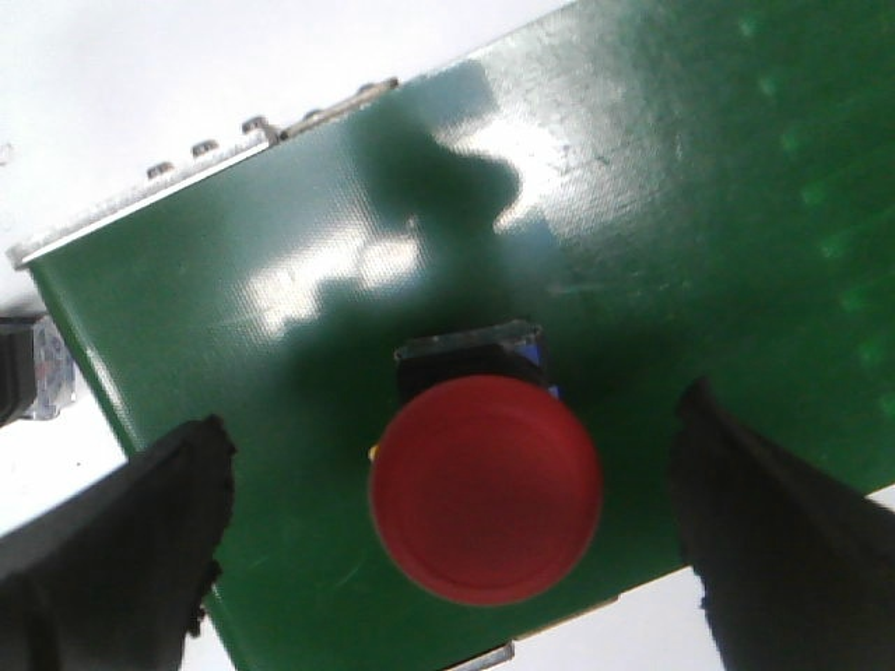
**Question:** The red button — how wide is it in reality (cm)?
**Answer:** 4.0 cm

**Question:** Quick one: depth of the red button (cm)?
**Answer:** 11.7 cm

